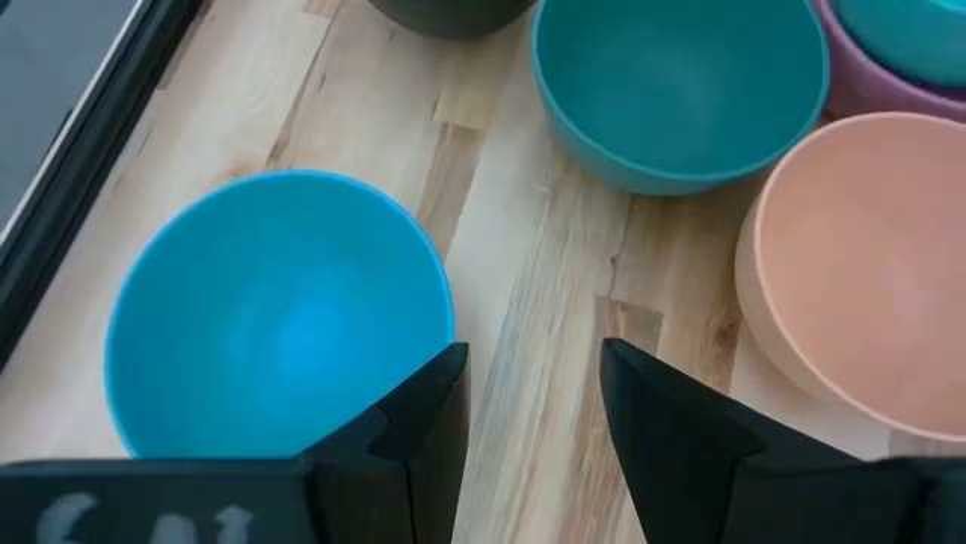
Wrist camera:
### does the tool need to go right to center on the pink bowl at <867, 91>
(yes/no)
Yes.

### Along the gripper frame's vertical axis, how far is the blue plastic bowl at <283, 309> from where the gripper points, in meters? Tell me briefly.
Go 0.055 meters down.

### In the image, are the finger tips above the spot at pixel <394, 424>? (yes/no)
Yes.

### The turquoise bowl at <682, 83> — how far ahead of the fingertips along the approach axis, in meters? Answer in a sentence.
Only counting the approach direction, the turquoise bowl at <682, 83> is forward of the fingertip plane by 0.240 meters.

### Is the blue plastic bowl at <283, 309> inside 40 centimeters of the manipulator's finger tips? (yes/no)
Yes.

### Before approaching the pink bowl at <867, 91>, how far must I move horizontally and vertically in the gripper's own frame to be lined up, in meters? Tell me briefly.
You'd move 0.199 meters to the right and 0.060 meters up.

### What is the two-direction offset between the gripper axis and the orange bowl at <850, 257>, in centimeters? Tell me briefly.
Shift 20.5 centimeters to the right and 3.2 centimeters down.

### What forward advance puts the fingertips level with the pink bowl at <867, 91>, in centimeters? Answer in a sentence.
The forward distance from the fingertips along the gripper's pointing direction to the pink bowl at <867, 91> is 19.0 centimeters.

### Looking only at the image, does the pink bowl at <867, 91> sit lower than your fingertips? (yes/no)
No.

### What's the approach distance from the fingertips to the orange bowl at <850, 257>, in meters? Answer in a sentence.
Moving straight along its axis, the tool tip reaches the level of the orange bowl at <850, 257> after 0.179 meters.

